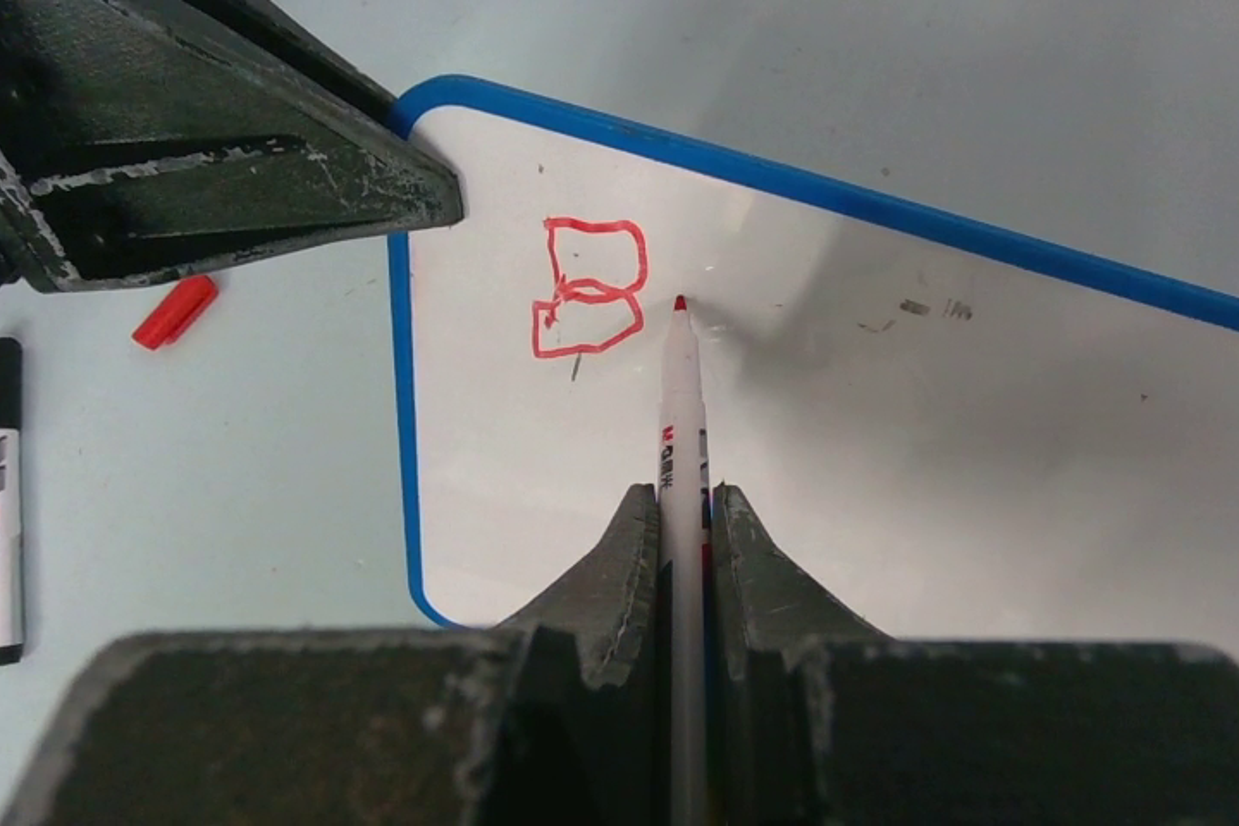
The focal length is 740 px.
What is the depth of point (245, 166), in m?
0.149
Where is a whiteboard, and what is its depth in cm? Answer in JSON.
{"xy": [1048, 446], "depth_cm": 18.3}
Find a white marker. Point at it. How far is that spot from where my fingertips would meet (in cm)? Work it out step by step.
Where the fingertips would meet: at (689, 501), depth ≈ 14.9 cm
White marker: at (4, 351), depth ≈ 32.5 cm
Forward = object depth − fingertip depth = 32.5 − 14.9 = 17.6 cm
Right of the fingertips ≈ -30.5 cm
Down from the fingertips ≈ -4.6 cm
Straight-line distance = √(forward² + right² + down²) = √(17.6² + (-30.5)² + (-4.6)²) = 35.5 cm
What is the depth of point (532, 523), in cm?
23.9
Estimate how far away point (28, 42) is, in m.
0.129
